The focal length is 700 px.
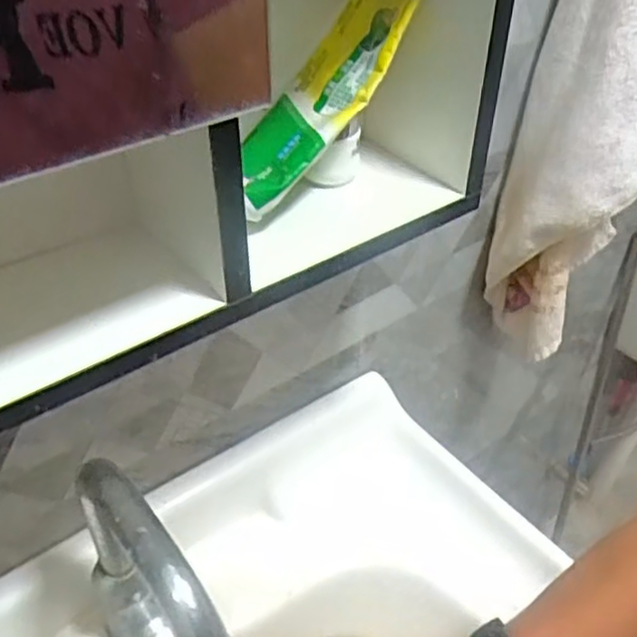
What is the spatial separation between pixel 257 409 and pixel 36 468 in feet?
0.632

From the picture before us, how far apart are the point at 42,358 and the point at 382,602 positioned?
0.396 metres

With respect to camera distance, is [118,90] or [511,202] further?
[511,202]

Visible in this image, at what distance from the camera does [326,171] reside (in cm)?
46.3

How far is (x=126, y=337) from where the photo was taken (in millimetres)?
365

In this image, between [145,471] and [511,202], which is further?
[511,202]

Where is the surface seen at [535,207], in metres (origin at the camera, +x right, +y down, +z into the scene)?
(0.198, -0.101, 0.635)

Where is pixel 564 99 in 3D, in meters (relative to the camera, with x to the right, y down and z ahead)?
(0.213, -0.189, 0.599)

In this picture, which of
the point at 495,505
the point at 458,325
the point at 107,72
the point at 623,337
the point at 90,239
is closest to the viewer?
the point at 90,239

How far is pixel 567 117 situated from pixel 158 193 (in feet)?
1.234

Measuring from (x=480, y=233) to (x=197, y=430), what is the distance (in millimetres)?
343

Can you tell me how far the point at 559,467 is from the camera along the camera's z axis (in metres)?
1.302

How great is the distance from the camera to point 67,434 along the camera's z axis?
1.700ft

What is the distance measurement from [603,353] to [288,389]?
0.675 meters

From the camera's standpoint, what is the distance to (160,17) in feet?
1.803

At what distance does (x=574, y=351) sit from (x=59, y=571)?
0.823 metres

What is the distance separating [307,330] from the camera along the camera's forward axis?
0.628 m

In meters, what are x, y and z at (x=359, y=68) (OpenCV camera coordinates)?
(0.025, -0.153, 0.431)

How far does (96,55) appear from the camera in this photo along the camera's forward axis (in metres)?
0.554

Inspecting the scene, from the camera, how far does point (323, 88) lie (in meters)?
0.433

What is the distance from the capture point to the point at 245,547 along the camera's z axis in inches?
24.09

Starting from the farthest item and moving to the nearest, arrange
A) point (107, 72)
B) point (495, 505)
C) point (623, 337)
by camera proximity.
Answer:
point (623, 337)
point (495, 505)
point (107, 72)
